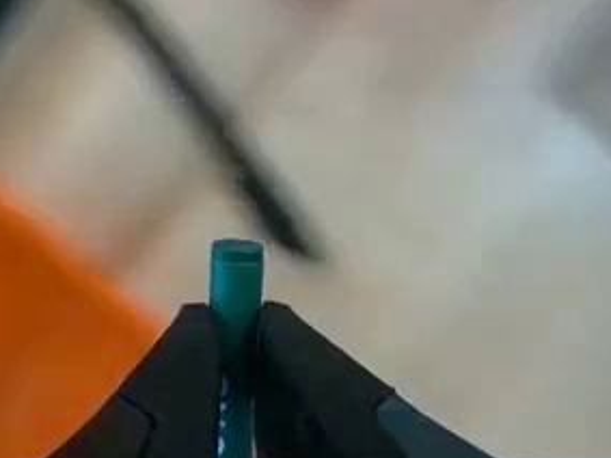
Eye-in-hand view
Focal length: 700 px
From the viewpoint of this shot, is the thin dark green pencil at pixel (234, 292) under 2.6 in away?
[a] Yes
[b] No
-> [b]
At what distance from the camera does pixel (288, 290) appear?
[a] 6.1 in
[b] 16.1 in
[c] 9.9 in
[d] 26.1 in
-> [c]
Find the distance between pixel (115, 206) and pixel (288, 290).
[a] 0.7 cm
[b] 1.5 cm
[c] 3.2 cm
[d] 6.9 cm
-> [d]
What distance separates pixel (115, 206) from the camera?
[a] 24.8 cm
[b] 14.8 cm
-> [a]
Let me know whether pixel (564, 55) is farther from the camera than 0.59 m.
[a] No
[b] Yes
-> [a]
